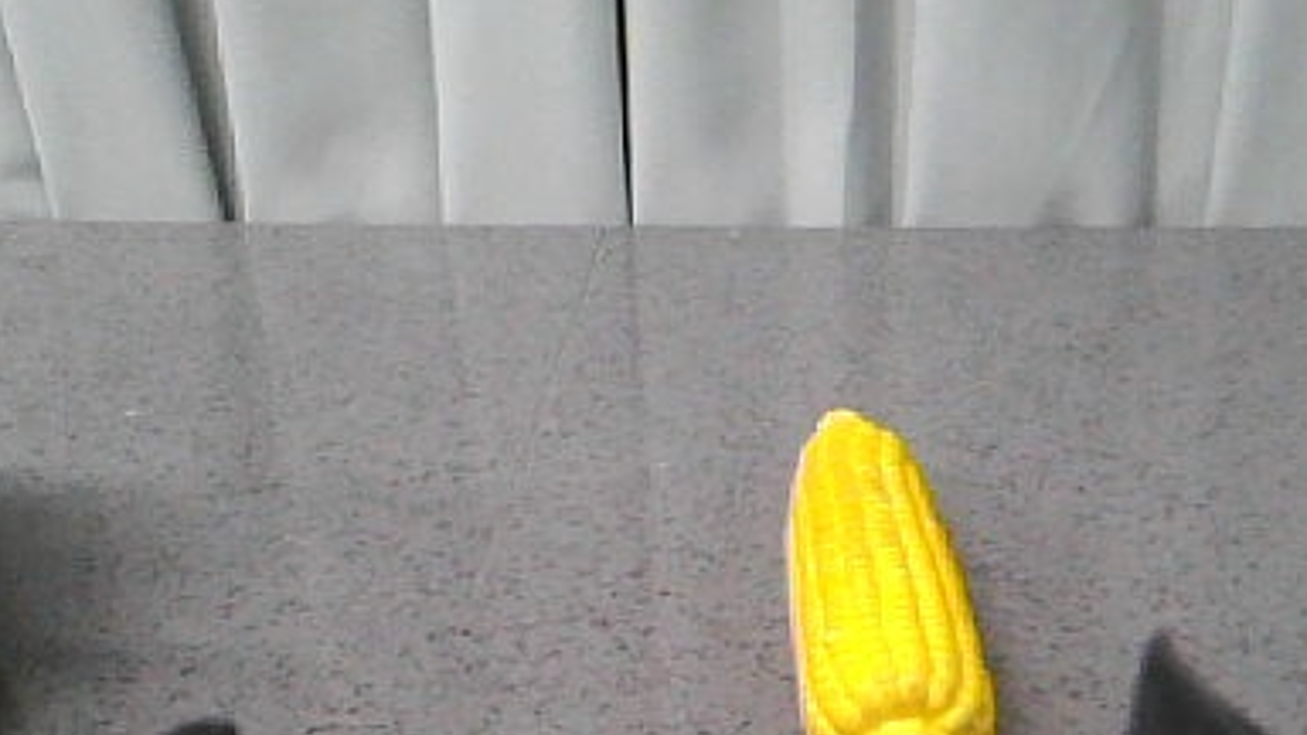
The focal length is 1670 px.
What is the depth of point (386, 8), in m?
0.777
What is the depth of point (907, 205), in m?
0.789
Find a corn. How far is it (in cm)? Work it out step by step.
Location: (886, 644)
Opposite edges: (795, 624), (967, 605)
Size in pixels = sqrt((967 - 795)**2 + (624 - 605)**2) = 173 px
Physical size ~ 4.5 cm
Depth = focal length * physical size / size in pixels = 1670 * 4.5 / 173 = 43.4 cm
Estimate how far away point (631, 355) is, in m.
0.673
